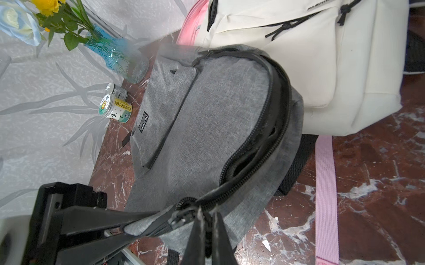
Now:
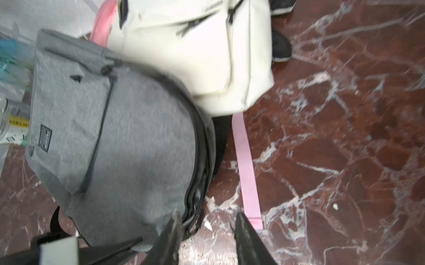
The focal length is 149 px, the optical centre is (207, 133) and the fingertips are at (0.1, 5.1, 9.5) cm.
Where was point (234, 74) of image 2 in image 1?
[339, 88]
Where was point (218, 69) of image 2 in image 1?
[317, 79]
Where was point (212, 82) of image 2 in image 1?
[306, 95]
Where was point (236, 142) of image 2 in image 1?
[318, 166]
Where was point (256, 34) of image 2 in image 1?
[382, 39]
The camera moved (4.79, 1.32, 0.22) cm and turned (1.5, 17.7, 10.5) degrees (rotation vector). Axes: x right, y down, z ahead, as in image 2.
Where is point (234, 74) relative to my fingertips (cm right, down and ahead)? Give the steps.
In image 1: (339, 88)
Lens distortion: small
Without the rotation = (339, 88) rotated by (-1.5, -17.7, -10.5) degrees = (265, 84)
Shift in x = 265 - 234 = 31 px
Pixels from centre = 265 - 207 = 58 px
Depth = (focal length × move right - pixels from centre × move ahead) / shift = (149 × 4.79 - 58 × 0.22) / 31 = (713.71 - 12.76) / 31 = 700.95 / 31 = 22.6 cm
Right of the camera ≈ 4.0 cm
Down from the camera ≈ -8.4 cm
From the fingertips = (right, down, depth) - fingertips = (4.0, -8.4, 22.6) - (0.1, 5.1, 9.5) = (3.9, -13.5, 13.1) cm
Between the fingers? no
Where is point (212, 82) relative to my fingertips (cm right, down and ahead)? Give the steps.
In image 1: (306, 95)
Lens distortion: small
Without the rotation = (306, 95) rotated by (-1.5, -17.7, -10.5) degrees = (243, 93)
Shift in x = 243 - 212 = 31 px
Pixels from centre = 243 - 207 = 36 px
Depth = (focal length × move right - pixels from centre × move ahead) / shift = (149 × 4.79 - 36 × 0.22) / 31 = (713.71 - 7.92) / 31 = 705.79 / 31 = 22.8 cm
Right of the camera ≈ 0.8 cm
Down from the camera ≈ -7.2 cm
From the fingertips = (right, down, depth) - fingertips = (0.8, -7.2, 22.8) - (0.1, 5.1, 9.5) = (0.7, -12.3, 13.3) cm
Between the fingers? no
